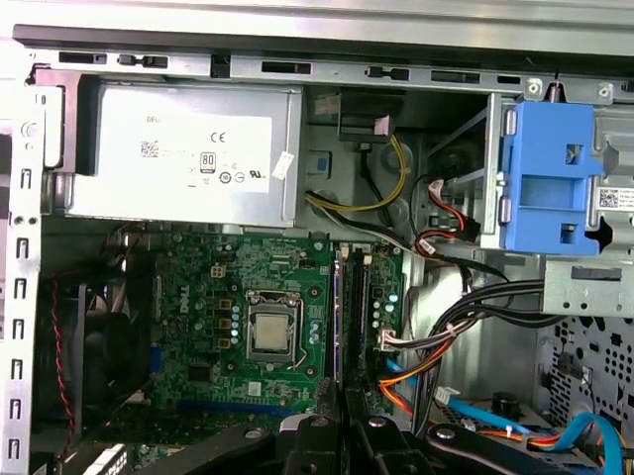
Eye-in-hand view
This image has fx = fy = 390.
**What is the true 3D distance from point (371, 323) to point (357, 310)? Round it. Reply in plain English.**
The segment joining point (371, 323) and point (357, 310) has a length of 2 centimeters.

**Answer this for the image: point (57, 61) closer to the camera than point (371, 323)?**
Yes.

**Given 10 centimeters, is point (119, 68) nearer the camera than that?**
No.

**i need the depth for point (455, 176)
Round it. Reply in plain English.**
The camera sees point (455, 176) at a depth of 29 centimeters.

